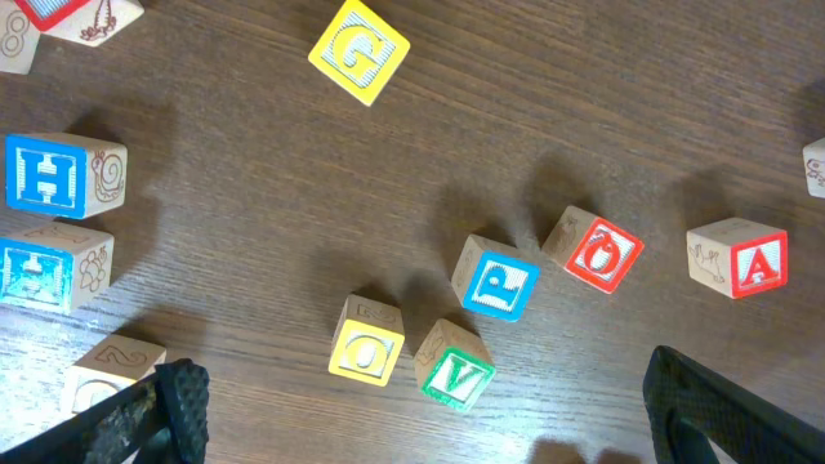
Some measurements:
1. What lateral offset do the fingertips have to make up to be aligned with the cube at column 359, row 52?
2.1 centimeters left
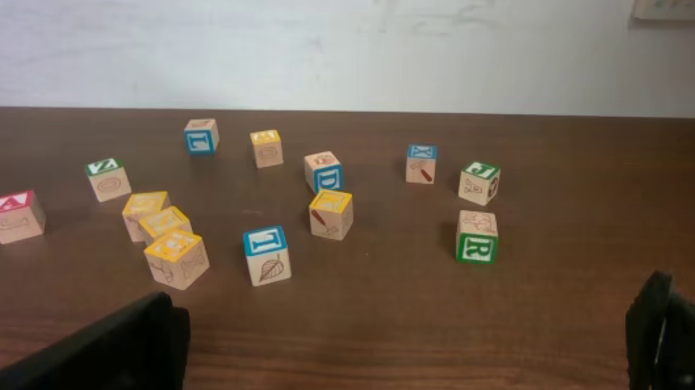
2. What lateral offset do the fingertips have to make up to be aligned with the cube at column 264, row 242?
9.3 centimeters left
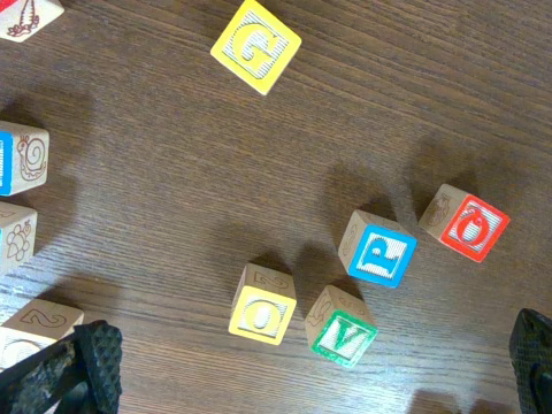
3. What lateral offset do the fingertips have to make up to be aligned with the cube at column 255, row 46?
2.1 centimeters left
